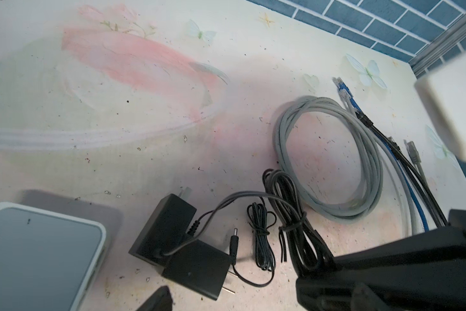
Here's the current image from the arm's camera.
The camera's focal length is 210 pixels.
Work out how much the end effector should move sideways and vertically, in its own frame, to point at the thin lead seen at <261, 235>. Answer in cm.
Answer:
0.3 cm right, 7.4 cm down.
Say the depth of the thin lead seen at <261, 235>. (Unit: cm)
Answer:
22.9 cm.
